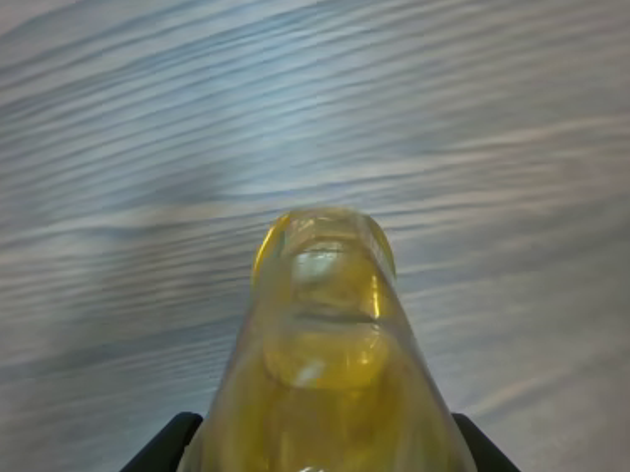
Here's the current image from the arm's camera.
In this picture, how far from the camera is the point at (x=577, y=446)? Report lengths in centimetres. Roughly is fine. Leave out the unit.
37
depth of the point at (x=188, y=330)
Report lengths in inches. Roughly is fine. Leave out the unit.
12
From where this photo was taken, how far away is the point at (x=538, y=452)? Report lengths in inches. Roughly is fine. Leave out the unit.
14
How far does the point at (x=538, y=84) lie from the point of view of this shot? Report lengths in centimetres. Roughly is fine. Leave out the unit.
34
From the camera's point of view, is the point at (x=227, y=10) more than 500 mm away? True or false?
false
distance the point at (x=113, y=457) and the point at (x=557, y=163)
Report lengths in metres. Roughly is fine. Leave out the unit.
0.33
